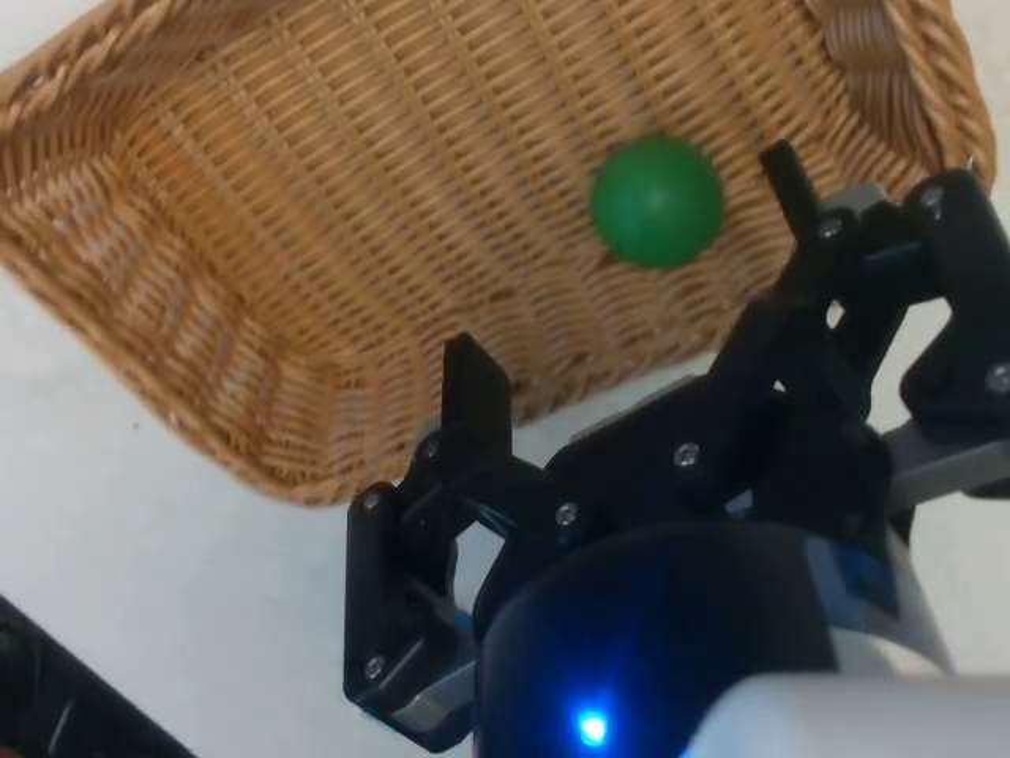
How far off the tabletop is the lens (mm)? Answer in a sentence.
It's 332 mm up.
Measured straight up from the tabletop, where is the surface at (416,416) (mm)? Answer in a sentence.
It's 41 mm up.
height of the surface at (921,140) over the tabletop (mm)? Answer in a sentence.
It's 46 mm up.
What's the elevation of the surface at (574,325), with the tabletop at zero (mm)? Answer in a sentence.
Its height is 33 mm.
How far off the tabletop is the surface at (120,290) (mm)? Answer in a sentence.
Its height is 42 mm.
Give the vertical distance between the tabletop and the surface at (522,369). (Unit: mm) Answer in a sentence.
It's 43 mm up.
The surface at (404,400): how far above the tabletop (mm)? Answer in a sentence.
Its height is 30 mm.
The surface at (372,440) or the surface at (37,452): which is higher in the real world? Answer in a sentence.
The surface at (372,440) is higher.
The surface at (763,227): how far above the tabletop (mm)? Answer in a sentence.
Its height is 24 mm.
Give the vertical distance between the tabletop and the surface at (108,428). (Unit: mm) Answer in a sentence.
Its height is 0 mm.
